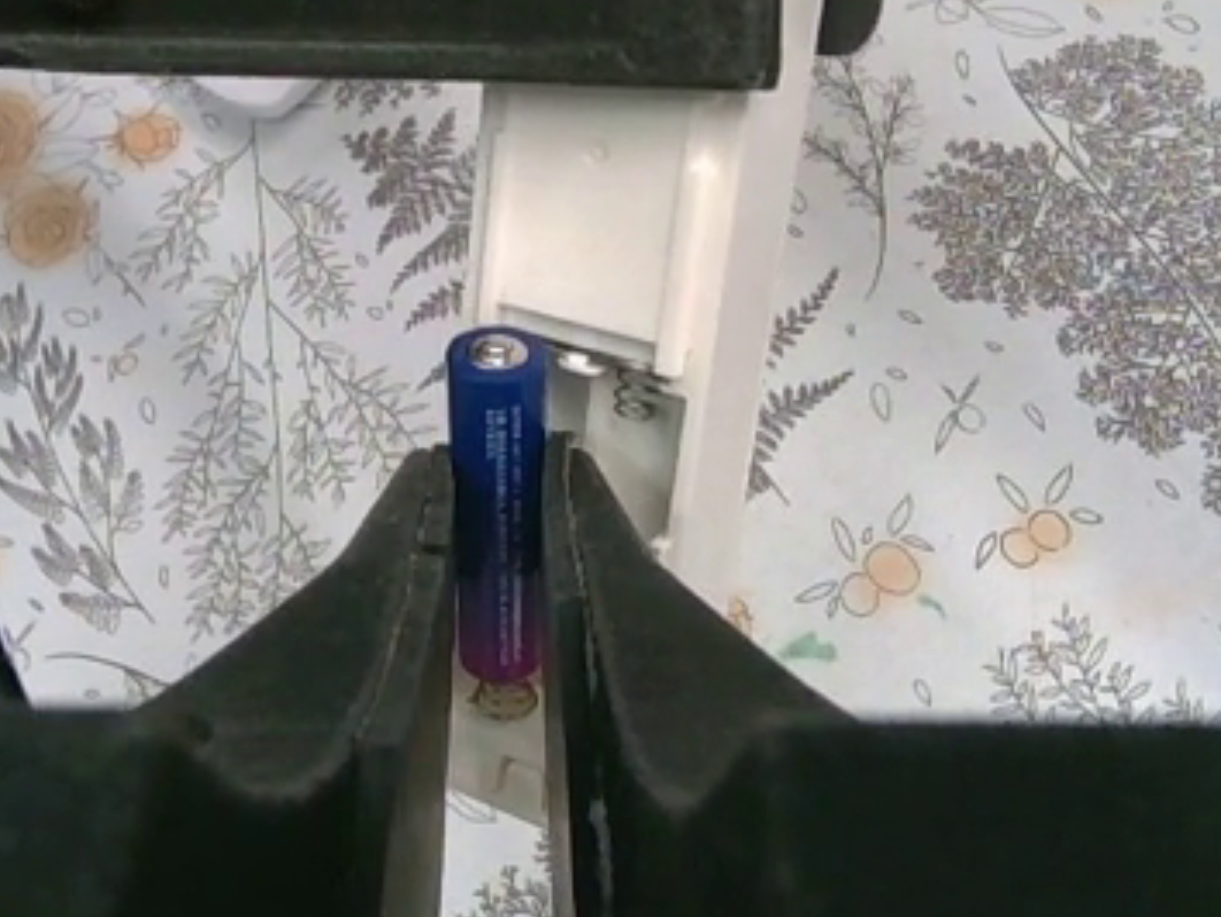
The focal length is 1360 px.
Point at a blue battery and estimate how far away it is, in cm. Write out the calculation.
Location: (494, 363)
Opposite edges: (496, 329), (496, 680)
Size in the image = 680 - 329 = 351 px
Real size: about 3.7 cm
Depth = focal length * real size / size in the image = 1360 * 3.7 / 351 = 14.3 cm
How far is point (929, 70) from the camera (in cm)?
36.3
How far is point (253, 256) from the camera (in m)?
0.384
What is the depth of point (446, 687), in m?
0.119
